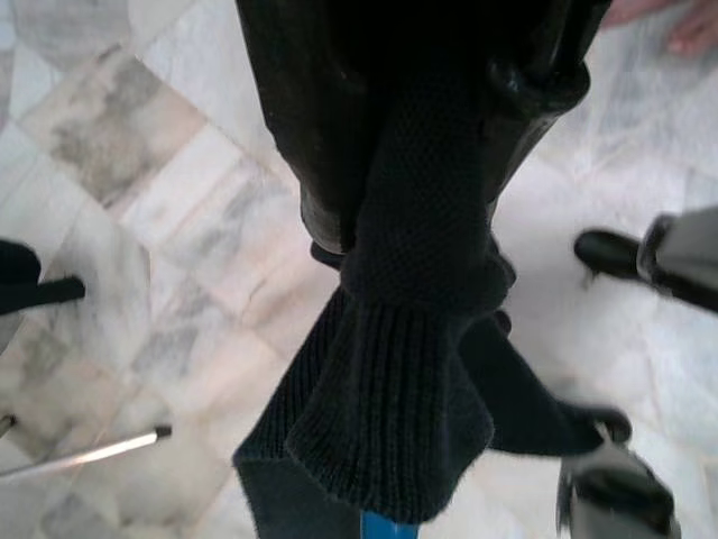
Need depth of point (143, 481) from the camera.
96.1cm.
Need depth of point (365, 500) from the camera.
6.2cm.
Need depth of point (362, 176) from the camera.
6.7cm.
Need depth of point (88, 382) from the camera.
98.6cm.
Need depth of point (60, 356) from the camera.
100.4cm.
Need depth of point (119, 39) from the camera.
94.8cm.
